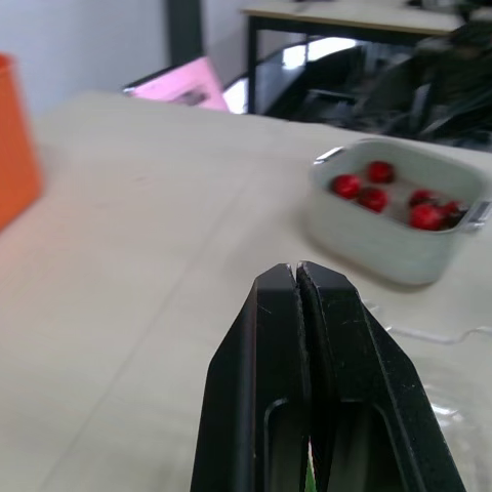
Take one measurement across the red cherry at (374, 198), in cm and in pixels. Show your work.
True size ≈ 2.7 cm
Endpoints: (361, 192), (386, 204)
Apparent size = √((386 − 361)² + (204 − 192)²) = 28 px
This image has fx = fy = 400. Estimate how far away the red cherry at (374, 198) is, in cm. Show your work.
Depth = focal length × true size ÷ apparent size = 400 × 2.7 ÷ 28 = 38.6 cm
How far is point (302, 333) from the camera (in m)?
0.066
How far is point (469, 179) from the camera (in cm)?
41.1
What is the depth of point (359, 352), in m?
0.063
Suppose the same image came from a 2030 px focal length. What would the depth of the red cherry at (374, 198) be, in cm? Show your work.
Depth = focal length × true size ÷ apparent size = 2030 × 2.7 ÷ 28 = 195.8 cm
